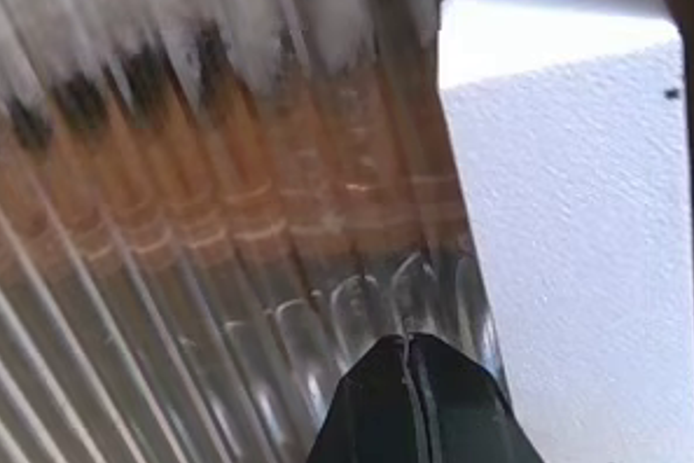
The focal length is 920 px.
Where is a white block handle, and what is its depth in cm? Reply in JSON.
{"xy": [580, 223], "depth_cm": 8.0}
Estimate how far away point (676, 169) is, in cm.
7.6
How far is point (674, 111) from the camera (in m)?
0.074
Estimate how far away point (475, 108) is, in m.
0.075
